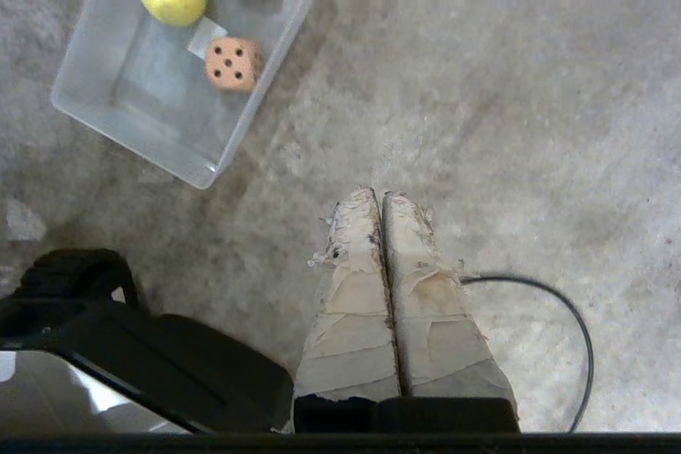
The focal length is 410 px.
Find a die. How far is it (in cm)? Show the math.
Position in the image: (234, 62)
Endpoints: (231, 90), (236, 38)
Size in pixels = √((236 - 231)² + (90 - 38)²) = 52 px
Physical size ≈ 5.2 cm
Distance = focal length · physical size / size in pixels = 410 · 5.2 / 52 = 41.0 cm
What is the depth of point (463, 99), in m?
0.47
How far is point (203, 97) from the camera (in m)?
0.48
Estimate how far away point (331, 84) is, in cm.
47.2
